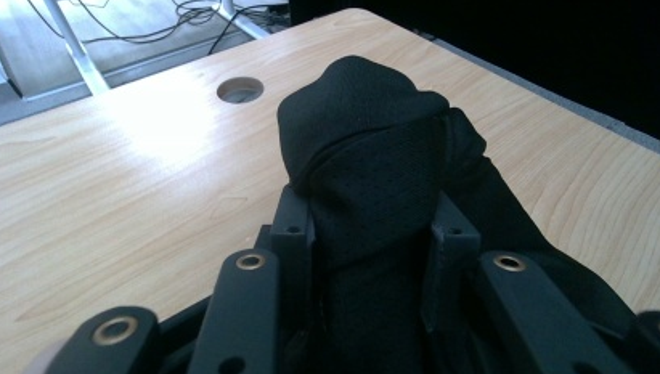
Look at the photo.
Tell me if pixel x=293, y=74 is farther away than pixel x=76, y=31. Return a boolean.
false
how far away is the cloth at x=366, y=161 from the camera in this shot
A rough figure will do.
About 81 millimeters.
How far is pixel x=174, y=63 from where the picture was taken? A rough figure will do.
1604 millimeters from the camera.
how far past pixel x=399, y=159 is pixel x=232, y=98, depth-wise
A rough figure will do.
283 millimeters more distance.
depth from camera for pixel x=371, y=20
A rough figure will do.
Its depth is about 488 millimeters.
